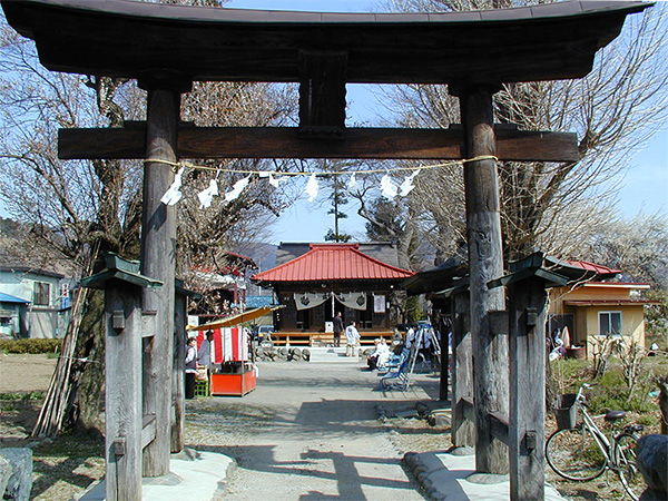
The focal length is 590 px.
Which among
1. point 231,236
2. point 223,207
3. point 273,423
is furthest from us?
point 231,236

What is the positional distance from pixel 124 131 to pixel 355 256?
82.3 feet

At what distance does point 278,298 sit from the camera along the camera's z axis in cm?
3041

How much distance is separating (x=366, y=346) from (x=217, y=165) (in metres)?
14.6

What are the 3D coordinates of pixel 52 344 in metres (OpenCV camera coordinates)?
(-13.69, 4.58, 28.52)

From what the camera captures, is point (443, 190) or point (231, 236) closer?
point (443, 190)

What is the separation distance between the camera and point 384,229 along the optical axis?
4344 cm

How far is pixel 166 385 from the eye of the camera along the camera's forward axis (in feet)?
20.6

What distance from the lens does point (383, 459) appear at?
840cm

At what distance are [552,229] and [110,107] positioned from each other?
8.71 metres

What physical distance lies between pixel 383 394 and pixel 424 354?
7581 mm

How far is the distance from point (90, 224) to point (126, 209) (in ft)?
3.52

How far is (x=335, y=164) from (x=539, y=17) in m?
17.0

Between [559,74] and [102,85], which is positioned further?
[102,85]

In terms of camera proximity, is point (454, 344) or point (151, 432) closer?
point (151, 432)

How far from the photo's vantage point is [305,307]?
29438mm

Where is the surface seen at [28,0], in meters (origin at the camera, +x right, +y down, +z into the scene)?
(-2.85, -2.33, 5.46)

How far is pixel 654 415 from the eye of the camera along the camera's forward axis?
944 cm

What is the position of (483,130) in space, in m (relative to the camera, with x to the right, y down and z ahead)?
(1.68, -1.34, 6.57)

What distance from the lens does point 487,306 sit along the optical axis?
20.8 feet

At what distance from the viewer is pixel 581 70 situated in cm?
665

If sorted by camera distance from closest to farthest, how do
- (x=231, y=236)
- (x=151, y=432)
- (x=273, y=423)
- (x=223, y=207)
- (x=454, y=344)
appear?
(x=151, y=432), (x=454, y=344), (x=273, y=423), (x=223, y=207), (x=231, y=236)

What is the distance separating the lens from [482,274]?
6.40m
